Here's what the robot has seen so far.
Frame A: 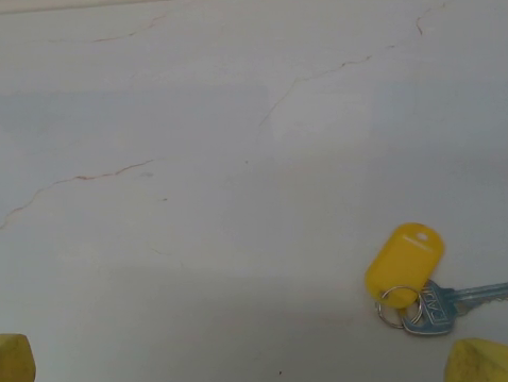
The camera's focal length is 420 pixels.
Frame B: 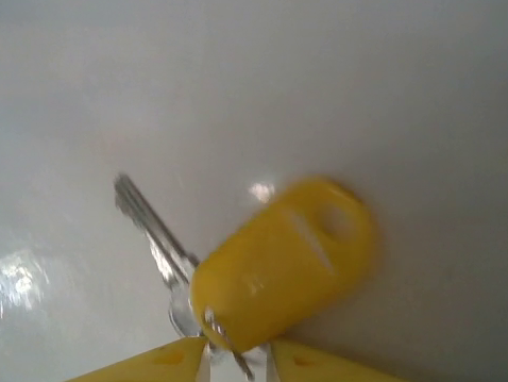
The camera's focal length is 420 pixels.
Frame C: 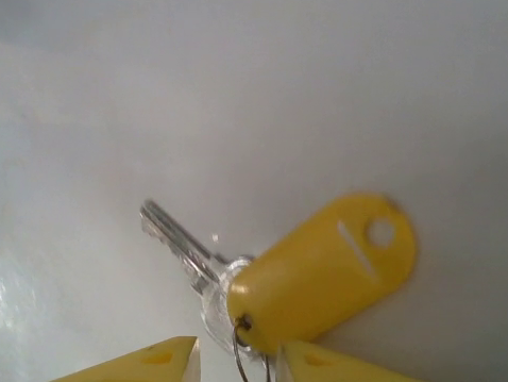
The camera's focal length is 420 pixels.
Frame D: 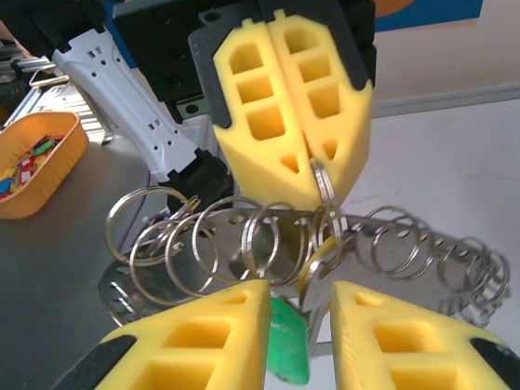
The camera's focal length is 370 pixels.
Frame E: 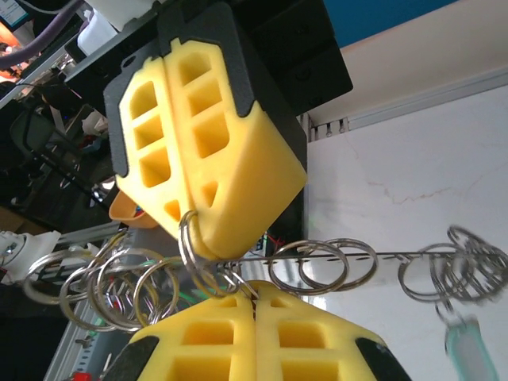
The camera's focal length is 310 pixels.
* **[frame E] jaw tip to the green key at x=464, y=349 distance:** 39 centimeters
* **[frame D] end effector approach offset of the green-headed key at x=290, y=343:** 1 centimeter
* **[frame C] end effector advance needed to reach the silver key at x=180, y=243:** 3 centimeters
